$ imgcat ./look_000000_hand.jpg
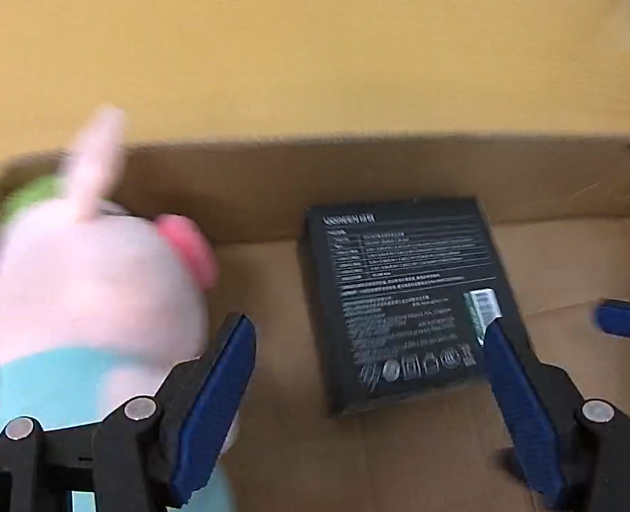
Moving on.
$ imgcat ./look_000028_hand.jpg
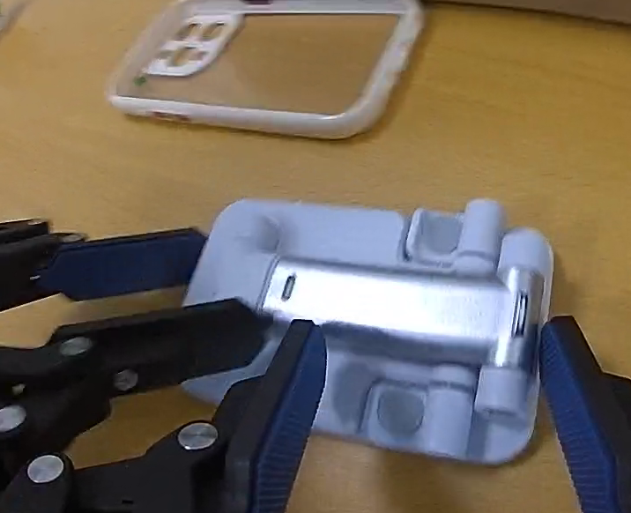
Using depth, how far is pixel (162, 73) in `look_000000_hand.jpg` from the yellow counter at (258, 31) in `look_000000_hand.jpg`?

Best guess: 0.092 m.

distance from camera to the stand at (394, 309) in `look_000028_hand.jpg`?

Close to 0.129 m.

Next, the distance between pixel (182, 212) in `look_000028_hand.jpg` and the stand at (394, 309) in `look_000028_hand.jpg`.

I get 0.108 m.

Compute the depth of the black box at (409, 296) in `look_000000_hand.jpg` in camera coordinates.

It's roughly 0.189 m from the lens.

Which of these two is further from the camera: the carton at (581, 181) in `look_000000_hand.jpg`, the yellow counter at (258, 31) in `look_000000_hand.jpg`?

That's the yellow counter.

